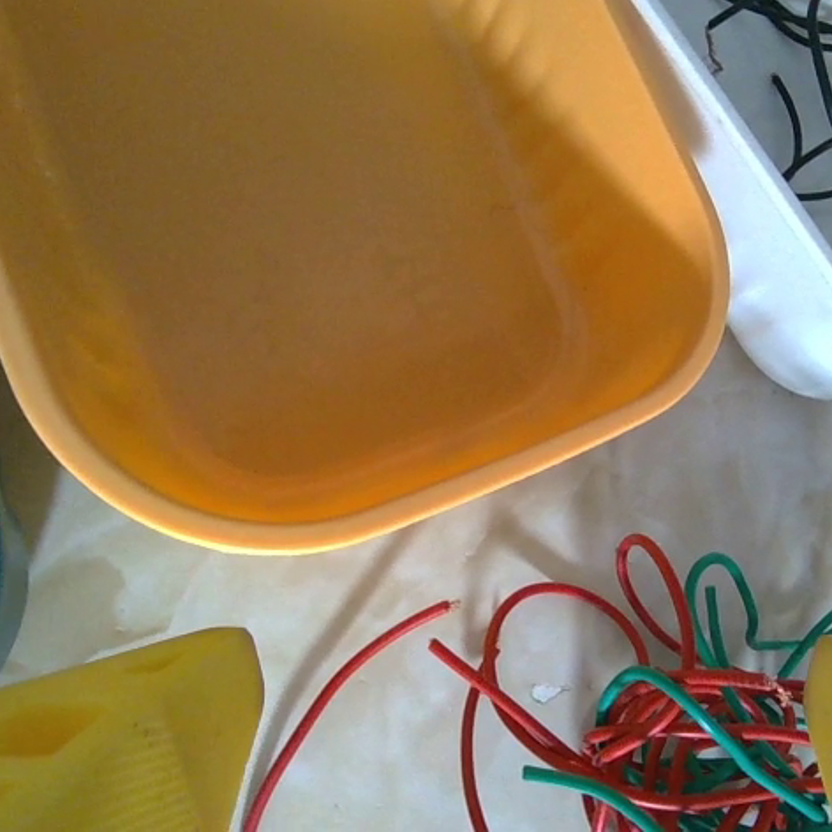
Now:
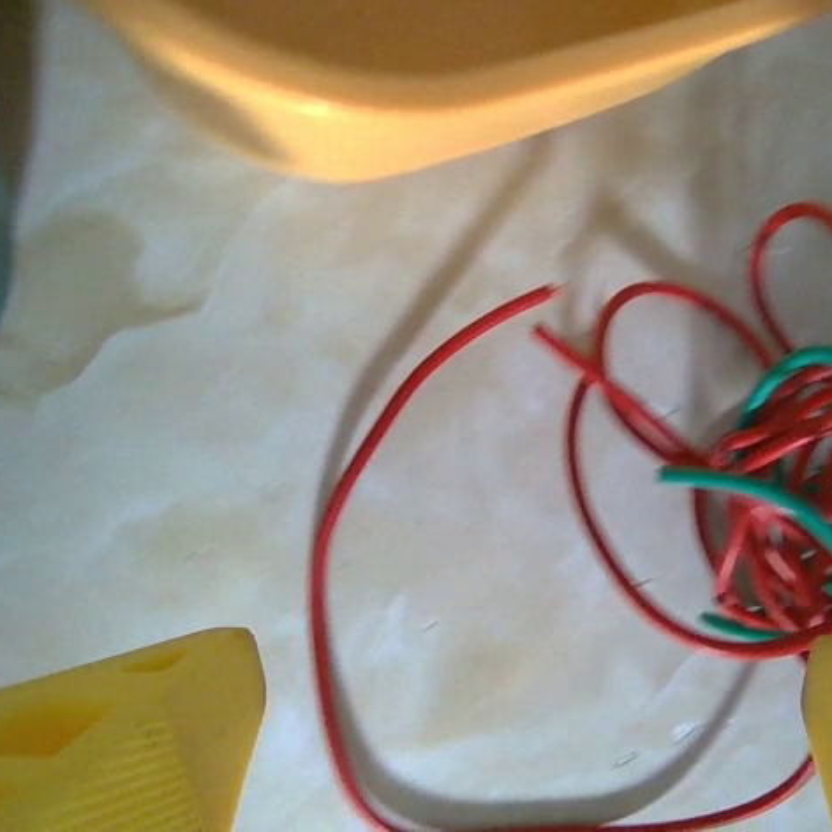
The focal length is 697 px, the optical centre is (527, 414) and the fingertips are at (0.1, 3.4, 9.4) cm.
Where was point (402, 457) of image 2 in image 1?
[324, 747]
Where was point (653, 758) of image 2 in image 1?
out of view
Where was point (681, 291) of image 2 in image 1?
[565, 589]
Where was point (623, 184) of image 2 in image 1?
[515, 502]
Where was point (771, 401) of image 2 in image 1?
[614, 705]
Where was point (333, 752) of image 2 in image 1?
out of view
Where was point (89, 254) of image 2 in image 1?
[82, 591]
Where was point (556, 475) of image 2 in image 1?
[456, 758]
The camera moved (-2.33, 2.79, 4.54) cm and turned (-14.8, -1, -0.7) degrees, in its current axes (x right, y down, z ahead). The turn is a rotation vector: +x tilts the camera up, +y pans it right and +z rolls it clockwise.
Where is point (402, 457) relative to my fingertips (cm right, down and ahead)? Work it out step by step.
Same point in image 1: (324, 747)
Lens distortion: small
Corrected for the turn = (324, 747) rotated by (14.8, 1, 0.7) degrees = (350, 543)
Disparity in y = 543 - 457 = 86 px
Pixels from centre = 543 - 414 = 129 px
Depth = (focal length * move down - pixels from centre * move ahead) / disparity = (697 * 2.79 - 129 * 4.54) / 86 = (1944.63 - 585.66) / 86 = 1358.97 / 86 = 15.8 cm
Right of the camera = (x - centre x) * depth / focal length = (402 - 527) * 15.8 / 697 = -2.8 cm
Down from the camera = (y - centre y) * depth / focal length = (457 - 414) * 15.8 / 697 = 1.0 cm
Offset = (right, down, depth) - fingertips = (-2.8, 1.0, 15.8) - (0.1, 3.4, 9.4) = (-2.9, -2.4, 6.4) cm
Between the fingers? no
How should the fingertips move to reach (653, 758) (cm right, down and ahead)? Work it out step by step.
Same point in image 1: out of view, so can't triangulate
Depth by eye ~ 17.1 cm
Right of the camera = (x - centre x) * depth / focal length = (653 - 527) * 17.1 / 697 = 3.1 cm
Down from the camera = (y - centre y) * depth / focal length = (758 - 414) * 17.1 / 697 = 8.4 cm
Offset = (right, down, depth) - fingertips = (3.1, 8.4, 17.1) - (0.1, 3.4, 9.4) = (3.0, 5.0, 7.7) cm
Between the fingers? no
